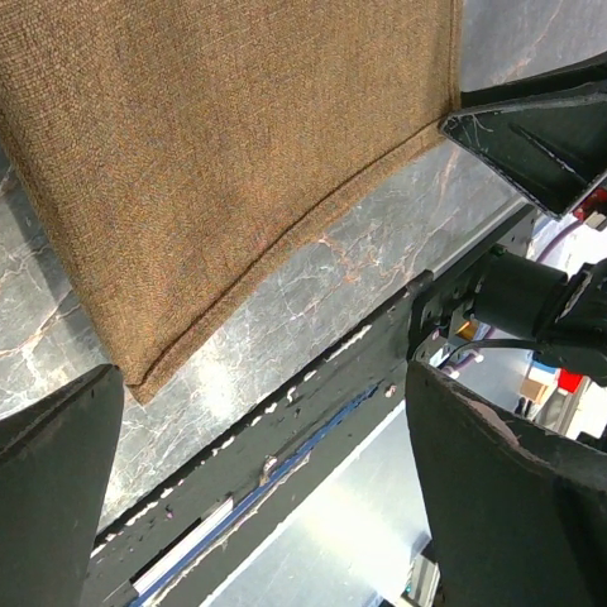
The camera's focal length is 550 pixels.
### Is the cloth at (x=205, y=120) right of the gripper or left of it?
left

### what's the forward distance to the cloth from the fingertips along the approach axis
3.7 inches

